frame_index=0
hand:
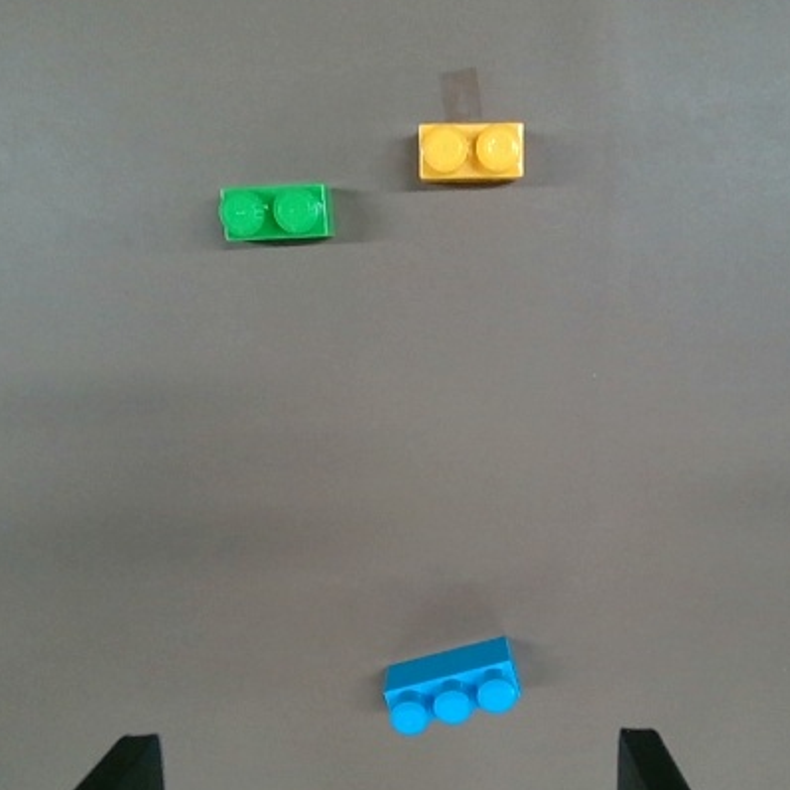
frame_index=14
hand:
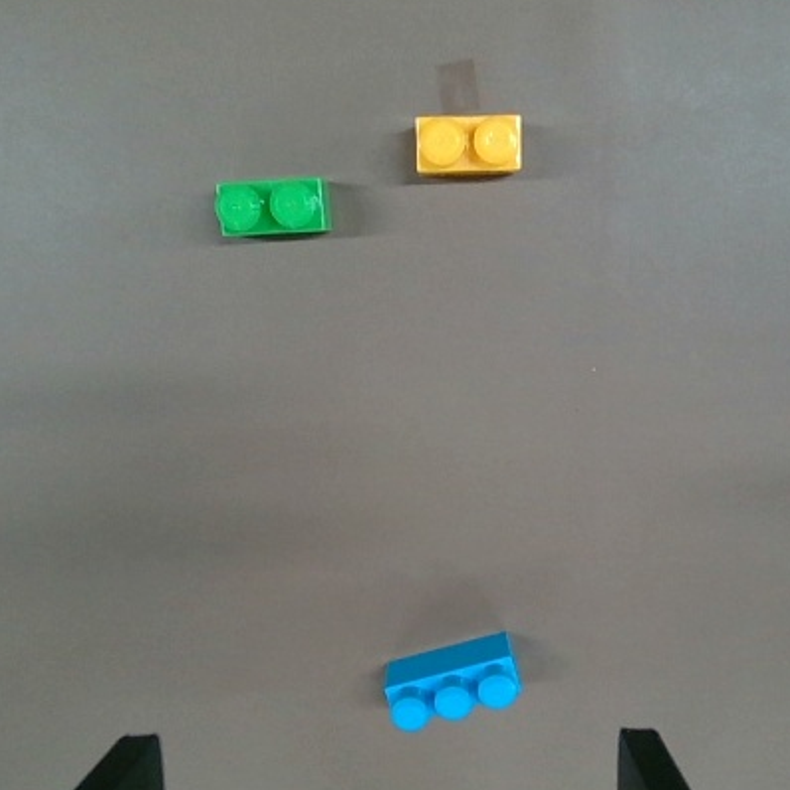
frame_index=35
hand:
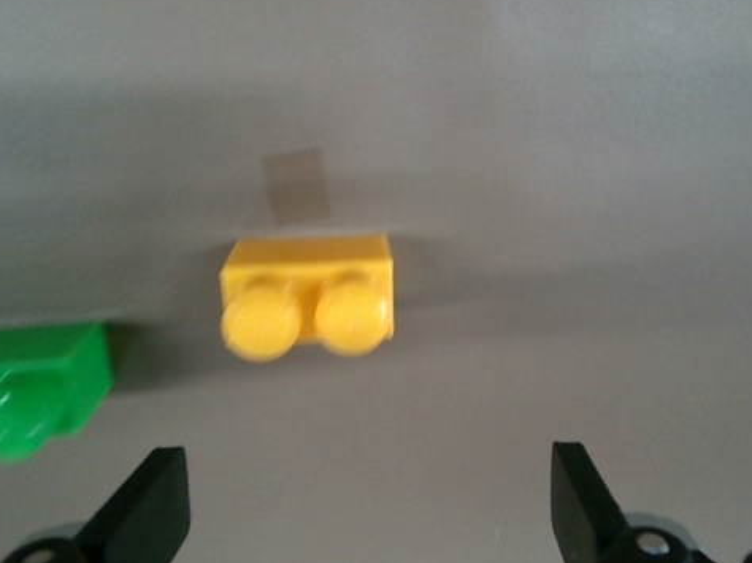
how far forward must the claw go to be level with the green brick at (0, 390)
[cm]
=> Still 5.5 centimetres.
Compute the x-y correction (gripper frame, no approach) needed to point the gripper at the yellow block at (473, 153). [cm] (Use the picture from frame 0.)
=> That's 2.8 centimetres to the right and 21.6 centimetres up.
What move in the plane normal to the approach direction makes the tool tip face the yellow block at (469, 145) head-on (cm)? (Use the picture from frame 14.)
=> That's 2.5 centimetres to the right and 21.9 centimetres up.
